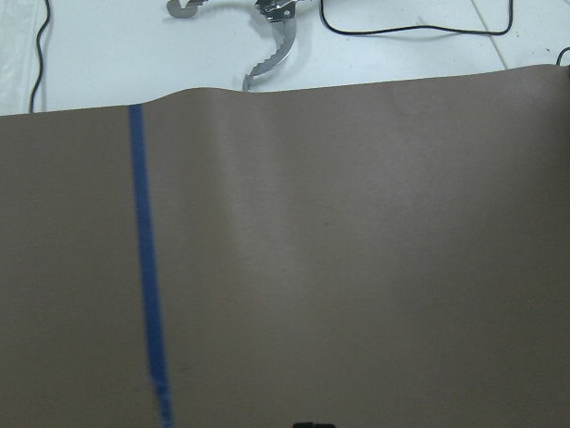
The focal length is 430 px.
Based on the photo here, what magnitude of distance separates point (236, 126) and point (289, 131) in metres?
0.038

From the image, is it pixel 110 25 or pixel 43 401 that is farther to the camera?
pixel 110 25

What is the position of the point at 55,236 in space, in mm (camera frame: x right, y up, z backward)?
(-139, -14, -260)

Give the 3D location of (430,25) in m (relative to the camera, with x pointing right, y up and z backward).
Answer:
(0.174, 0.225, -0.516)

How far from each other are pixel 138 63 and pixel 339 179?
0.291m

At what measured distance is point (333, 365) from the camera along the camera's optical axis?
0.239m

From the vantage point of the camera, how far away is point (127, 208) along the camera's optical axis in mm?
272

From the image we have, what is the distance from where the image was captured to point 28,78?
442 mm

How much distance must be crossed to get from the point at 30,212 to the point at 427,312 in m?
0.250

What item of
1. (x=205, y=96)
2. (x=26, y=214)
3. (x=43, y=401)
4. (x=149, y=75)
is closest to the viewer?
(x=43, y=401)

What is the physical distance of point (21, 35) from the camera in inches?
18.40

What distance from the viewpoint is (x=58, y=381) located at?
226 millimetres

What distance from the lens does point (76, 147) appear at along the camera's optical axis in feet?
0.947

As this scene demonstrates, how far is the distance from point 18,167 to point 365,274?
23.3 centimetres

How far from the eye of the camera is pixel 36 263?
0.252m

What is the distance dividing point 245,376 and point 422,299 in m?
0.114

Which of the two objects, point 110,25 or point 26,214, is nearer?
point 26,214

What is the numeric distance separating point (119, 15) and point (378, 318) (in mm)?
445

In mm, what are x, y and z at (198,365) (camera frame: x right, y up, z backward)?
(-47, -83, -234)

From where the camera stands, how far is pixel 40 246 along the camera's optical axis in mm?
257

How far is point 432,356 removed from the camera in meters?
0.246

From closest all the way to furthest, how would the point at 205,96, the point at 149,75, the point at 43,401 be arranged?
1. the point at 43,401
2. the point at 205,96
3. the point at 149,75

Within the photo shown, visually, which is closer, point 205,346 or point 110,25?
point 205,346
